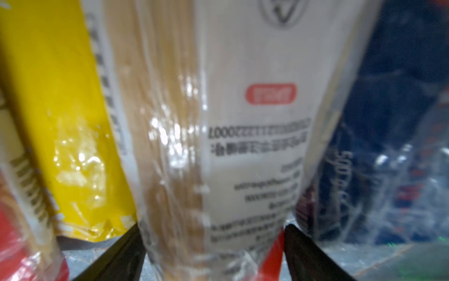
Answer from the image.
Euclidean distance to the yellow packet from fingertips ... 9.9 cm
